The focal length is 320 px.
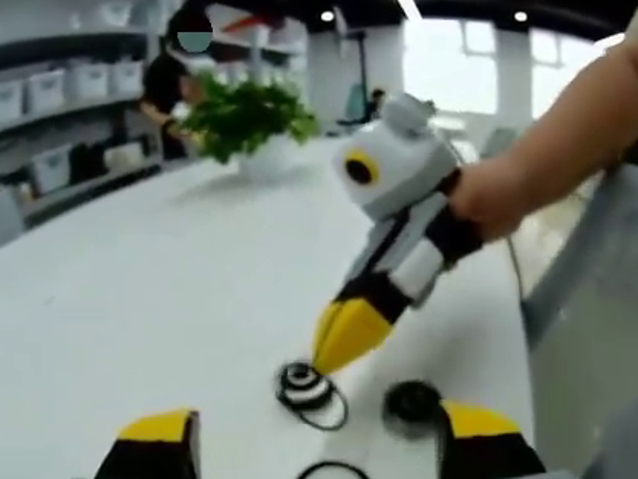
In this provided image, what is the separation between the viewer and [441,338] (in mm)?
273

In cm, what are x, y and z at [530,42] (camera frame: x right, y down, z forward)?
(317.8, -304.5, 347.6)

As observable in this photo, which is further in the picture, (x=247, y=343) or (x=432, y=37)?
(x=432, y=37)

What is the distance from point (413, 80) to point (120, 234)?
4.880 m

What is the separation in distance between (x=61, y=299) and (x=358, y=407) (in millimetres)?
434

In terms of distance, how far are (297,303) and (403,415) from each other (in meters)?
0.182

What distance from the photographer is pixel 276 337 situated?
0.291 meters

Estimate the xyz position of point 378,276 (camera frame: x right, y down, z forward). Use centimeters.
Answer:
(3.5, 2.1, 18.6)

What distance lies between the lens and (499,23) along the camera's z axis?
3.570 m

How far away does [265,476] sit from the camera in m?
0.162

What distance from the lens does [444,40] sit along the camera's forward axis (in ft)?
13.194

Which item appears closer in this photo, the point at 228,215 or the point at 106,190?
the point at 228,215

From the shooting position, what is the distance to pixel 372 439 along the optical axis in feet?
0.608

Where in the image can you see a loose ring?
(331, 464)

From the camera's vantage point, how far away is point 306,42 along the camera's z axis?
15.142 ft

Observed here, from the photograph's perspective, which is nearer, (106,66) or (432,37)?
(106,66)

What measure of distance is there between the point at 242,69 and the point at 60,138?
2.107 meters

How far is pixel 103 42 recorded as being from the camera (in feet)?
5.463
